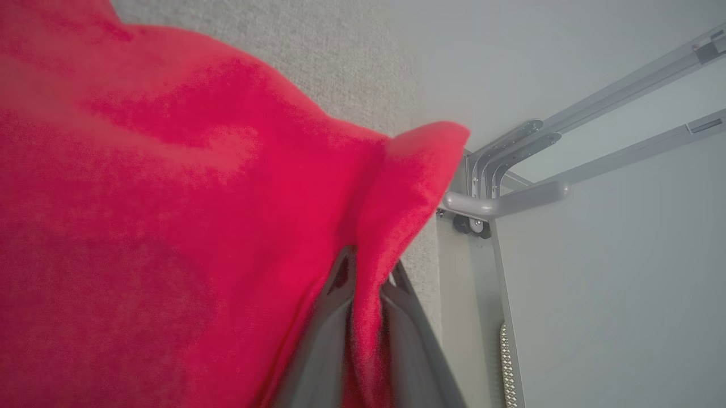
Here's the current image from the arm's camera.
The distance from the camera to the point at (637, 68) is 0.40 m.
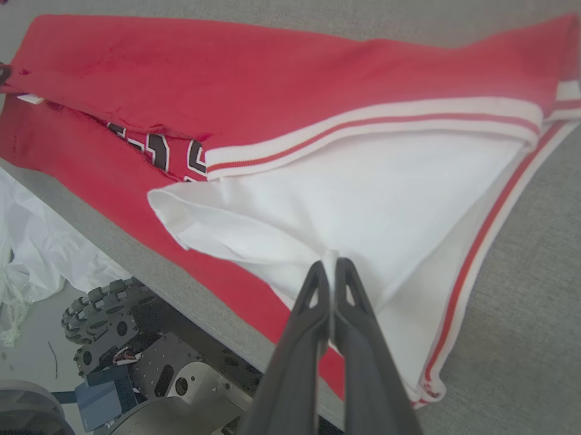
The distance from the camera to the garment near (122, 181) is 0.24 m.
